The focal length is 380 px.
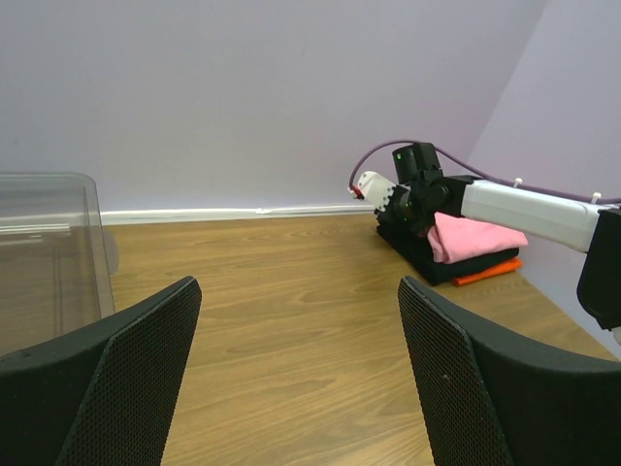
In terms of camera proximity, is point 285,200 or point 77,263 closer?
point 77,263

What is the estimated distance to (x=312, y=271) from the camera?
695 millimetres

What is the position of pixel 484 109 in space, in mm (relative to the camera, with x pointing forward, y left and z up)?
(930, -422, 319)

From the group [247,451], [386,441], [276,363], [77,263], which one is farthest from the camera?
[77,263]

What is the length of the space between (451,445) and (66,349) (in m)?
0.093

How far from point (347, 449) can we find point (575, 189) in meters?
0.710

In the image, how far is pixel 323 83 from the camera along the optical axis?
0.711m

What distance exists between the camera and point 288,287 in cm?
64.3

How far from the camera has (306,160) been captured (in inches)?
31.71

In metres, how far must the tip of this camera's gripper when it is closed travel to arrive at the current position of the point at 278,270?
0.527

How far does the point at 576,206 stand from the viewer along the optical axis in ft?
1.496

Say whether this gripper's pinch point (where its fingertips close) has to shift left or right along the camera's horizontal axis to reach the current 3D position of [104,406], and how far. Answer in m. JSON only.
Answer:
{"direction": "left", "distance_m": 0.040}

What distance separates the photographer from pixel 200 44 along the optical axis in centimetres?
58.4

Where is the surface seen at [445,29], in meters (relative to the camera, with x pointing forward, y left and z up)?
(0.746, -0.263, 0.414)

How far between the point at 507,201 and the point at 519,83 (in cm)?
52.1

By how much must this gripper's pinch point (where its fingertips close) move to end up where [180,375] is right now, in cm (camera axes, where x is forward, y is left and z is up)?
(-2.0, 4.0, -3.1)

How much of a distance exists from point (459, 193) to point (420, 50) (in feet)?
1.165

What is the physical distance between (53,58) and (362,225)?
62.6 cm

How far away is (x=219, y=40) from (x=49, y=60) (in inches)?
9.41

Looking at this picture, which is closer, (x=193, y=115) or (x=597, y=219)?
(x=597, y=219)

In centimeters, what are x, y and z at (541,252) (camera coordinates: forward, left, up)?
(86.3, -52.3, -3.3)

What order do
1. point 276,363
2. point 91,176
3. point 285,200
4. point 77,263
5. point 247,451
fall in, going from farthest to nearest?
point 285,200, point 91,176, point 77,263, point 276,363, point 247,451

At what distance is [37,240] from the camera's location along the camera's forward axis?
0.588m

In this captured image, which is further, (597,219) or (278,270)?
(278,270)

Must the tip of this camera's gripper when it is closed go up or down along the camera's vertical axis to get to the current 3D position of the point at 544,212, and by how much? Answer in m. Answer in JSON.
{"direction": "up", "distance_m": 0.050}

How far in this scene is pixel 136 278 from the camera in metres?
0.576

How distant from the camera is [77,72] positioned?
0.541 metres
